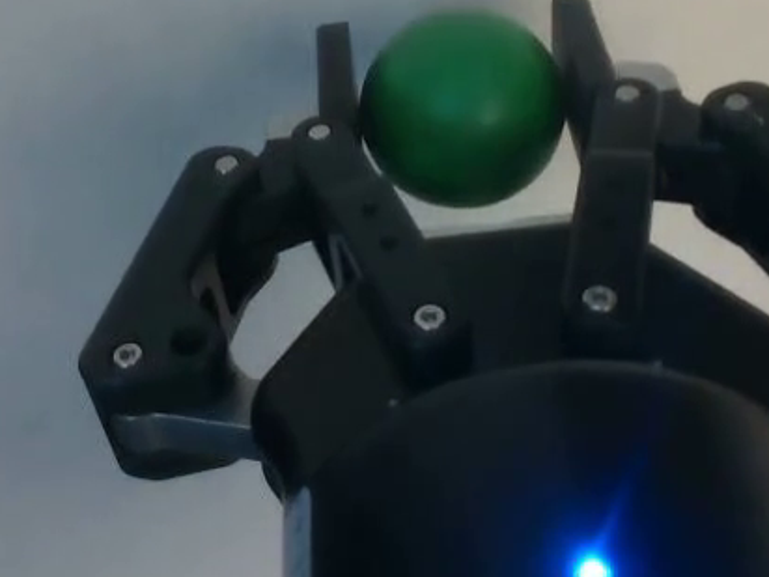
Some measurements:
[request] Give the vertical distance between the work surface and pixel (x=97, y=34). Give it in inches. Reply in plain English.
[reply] Its height is 0.0 inches.
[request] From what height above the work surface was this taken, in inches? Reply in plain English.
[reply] It's 10.3 inches up.
